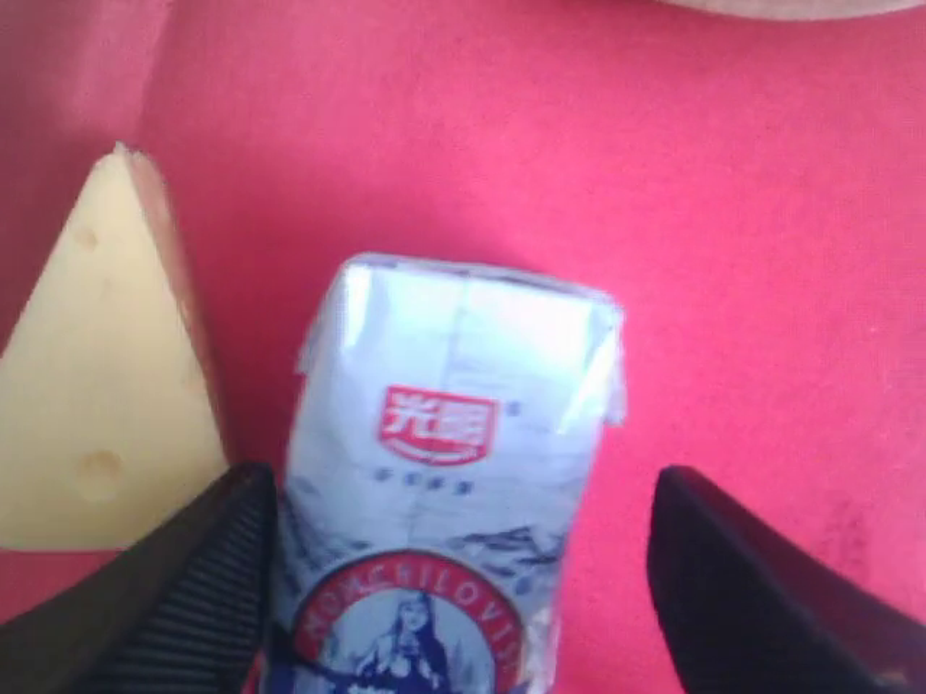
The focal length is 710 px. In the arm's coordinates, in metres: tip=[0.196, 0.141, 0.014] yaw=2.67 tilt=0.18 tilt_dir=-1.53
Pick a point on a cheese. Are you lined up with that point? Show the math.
Cheese: at (110, 441)
Going straight down, the gripper lands at: (469, 519)
Error right in the picture ≈ -0.062 m
Error up in the picture ≈ 0.010 m
Picture right, in the arm's axes = (cos(yaw), sin(yaw)) = (cos(2.67), sin(2.67)) = (-0.891, 0.454)
Picture up, in the arm's axes = (-sin(yaw), cos(yaw)) = (-0.454, -0.891)
Move = error right × picture right + error up × picture up = -0.062 × (-0.891, 0.454) + 0.010 × (-0.454, -0.891) = (0.051, -0.037) m
Goal = tip + move = (0.196, 0.141) + (0.051, -0.037) = (0.247, 0.104) m
Distance to move = √(0.051² + (-0.037)²) = 0.063 m
Lined up (within 0.02 m)? 0.063 ≥ 0.02, so no
